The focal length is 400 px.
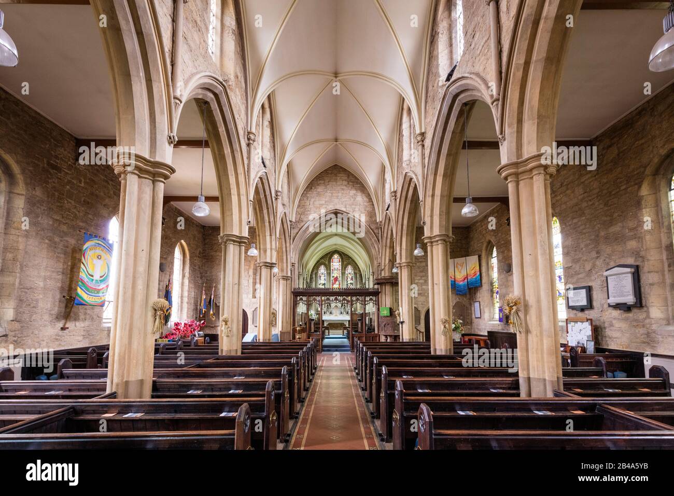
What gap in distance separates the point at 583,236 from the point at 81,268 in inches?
512

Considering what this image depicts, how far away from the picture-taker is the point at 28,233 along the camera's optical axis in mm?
8594

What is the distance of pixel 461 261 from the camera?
66.3 feet

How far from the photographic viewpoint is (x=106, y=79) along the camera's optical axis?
8.11m

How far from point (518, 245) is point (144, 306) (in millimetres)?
5345

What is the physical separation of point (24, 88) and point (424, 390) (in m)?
9.55

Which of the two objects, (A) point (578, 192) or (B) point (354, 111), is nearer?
(A) point (578, 192)

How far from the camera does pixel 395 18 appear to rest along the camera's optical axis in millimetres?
10844

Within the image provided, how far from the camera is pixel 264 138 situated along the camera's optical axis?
14266 millimetres

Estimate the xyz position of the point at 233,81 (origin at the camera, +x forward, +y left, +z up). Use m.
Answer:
(9.77, 2.53, 4.07)

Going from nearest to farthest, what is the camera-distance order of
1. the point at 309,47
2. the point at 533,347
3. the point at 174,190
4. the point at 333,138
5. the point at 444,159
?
the point at 533,347 < the point at 444,159 < the point at 309,47 < the point at 174,190 < the point at 333,138

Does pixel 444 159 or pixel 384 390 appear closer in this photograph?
pixel 384 390

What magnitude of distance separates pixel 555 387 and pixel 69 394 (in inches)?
242

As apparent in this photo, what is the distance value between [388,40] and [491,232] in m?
9.69

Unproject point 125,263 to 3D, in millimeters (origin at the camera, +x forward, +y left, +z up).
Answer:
(5297, 2814, -203)

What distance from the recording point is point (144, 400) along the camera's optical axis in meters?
3.90

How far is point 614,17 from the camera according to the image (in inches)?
246

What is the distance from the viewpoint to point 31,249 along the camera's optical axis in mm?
8688

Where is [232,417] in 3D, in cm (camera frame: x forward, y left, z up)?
(363, 96, -154)

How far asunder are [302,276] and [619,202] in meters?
22.6

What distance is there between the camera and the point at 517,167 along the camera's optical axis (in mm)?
5855

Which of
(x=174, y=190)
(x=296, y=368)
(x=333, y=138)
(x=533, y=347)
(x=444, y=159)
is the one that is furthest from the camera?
(x=333, y=138)
